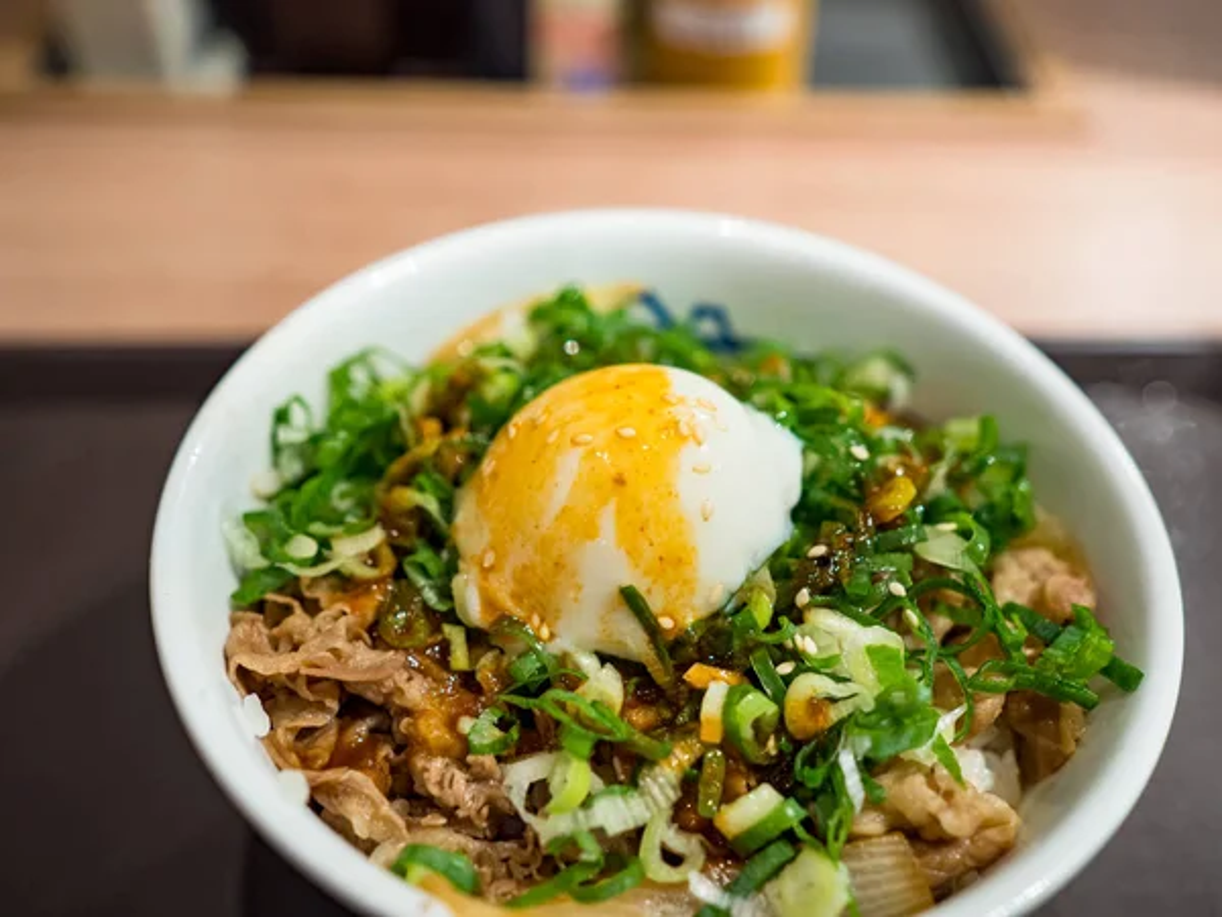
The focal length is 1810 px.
Work out how far the beef strip located at 939,822 is from the poached egg located at 622,508. Measure in cm.
Answer: 6 cm
does the poached egg exceed 60 cm in distance from the camera
Answer: no
Quick one: depth of the beef strip located at 939,822 (cm)?
Answer: 24 cm
What's the distance to the spot at 518,738 from the camera position (cm)?
Answer: 25 cm
How far is the spot at 5,706 from me, looking through this camera (cm)?
Answer: 29 cm
How far into the scene is the spot at 1115,748, counting from the camera (cm)?
Answer: 24 cm
Looking at this photo, what's the depth of the spot at 296,724 (cm)?
Answer: 25 cm
